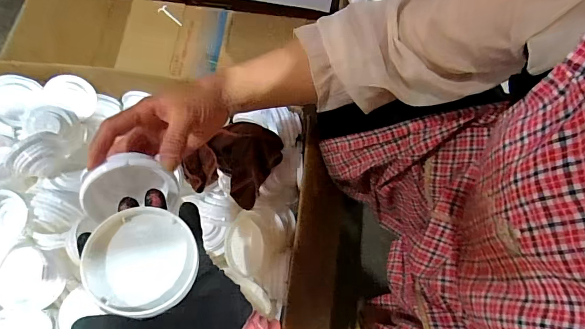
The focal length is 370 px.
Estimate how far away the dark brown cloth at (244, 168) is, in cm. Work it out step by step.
Edge pixels: (243, 122), (199, 193)
True span ≈ 12.8 cm
Span in pixels = √((243 - 199)² + (193 - 122)²) = 84 px
Depth = focal length × true span / span in pixels = 370 × 12.8 / 84 = 56.4 cm
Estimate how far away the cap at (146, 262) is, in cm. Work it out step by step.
Edge pixels: (80, 262), (199, 262)
True span ≈ 10.0 cm
Span in pixels = 199 - 80 = 119 px
Depth = focal length × true span / span in pixels = 370 × 10.0 / 119 = 31.1 cm
